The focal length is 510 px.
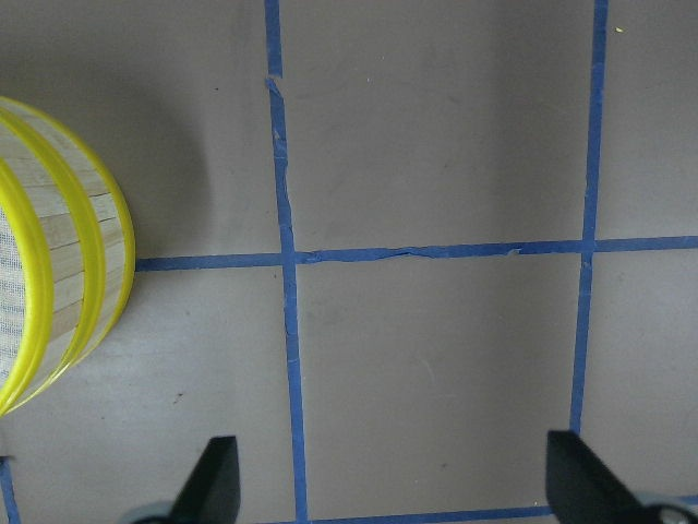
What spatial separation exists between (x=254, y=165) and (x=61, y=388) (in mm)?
239

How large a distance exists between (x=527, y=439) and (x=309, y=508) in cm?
19.8

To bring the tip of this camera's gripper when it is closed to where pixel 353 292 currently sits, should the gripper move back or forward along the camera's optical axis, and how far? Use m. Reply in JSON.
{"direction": "forward", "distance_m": 0.242}

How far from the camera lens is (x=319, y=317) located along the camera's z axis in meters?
0.405

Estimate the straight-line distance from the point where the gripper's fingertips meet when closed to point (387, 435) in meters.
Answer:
0.284

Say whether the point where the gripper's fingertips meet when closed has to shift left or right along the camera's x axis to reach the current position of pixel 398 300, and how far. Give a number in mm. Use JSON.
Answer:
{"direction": "right", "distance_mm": 26}

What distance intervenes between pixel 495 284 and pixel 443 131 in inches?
5.00

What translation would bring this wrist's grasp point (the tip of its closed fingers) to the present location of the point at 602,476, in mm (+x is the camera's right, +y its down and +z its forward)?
(47, -8, -42)

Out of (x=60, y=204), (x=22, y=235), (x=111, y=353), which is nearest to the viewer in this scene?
(x=22, y=235)

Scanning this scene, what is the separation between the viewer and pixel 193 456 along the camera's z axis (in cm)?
42.6

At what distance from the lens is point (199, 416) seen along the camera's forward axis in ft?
1.373

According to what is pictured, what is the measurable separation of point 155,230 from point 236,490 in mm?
284

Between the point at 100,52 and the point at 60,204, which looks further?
the point at 100,52

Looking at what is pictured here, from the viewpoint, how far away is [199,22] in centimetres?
35.6

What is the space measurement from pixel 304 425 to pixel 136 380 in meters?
0.141

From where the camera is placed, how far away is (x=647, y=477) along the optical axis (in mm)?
449

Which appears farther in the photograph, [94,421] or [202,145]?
[94,421]

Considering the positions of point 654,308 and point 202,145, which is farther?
point 654,308

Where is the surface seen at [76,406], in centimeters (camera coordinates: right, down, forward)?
(-22.4, 11.8, 41.2)

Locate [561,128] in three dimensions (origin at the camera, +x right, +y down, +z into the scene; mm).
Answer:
(158, -101, 382)

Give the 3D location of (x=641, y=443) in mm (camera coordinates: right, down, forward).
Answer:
(254, 159, 441)

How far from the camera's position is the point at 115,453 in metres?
0.422

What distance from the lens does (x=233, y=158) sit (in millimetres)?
377

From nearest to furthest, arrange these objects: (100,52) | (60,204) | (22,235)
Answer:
(22,235) < (60,204) < (100,52)

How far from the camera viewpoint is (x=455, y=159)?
0.383 m

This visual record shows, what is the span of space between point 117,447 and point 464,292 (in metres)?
0.313

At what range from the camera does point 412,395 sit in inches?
16.64
